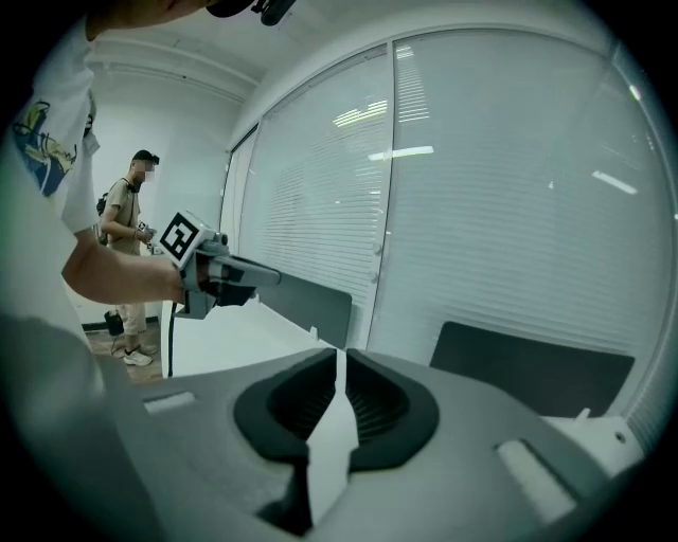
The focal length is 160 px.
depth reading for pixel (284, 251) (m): 0.845
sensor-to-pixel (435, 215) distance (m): 0.419
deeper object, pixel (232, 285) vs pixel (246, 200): pixel (246, 200)
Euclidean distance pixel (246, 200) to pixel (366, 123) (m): 1.127
